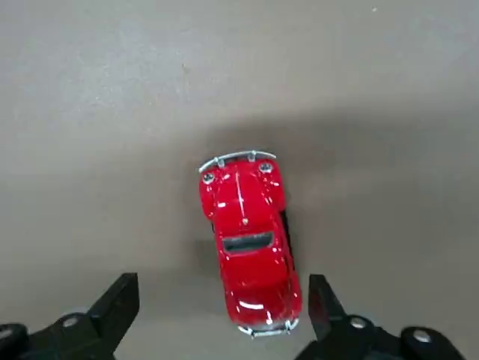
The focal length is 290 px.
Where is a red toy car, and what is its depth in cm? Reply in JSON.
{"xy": [248, 241], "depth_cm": 15.0}
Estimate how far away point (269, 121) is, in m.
0.164
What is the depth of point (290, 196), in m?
0.175
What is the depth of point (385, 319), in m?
0.193
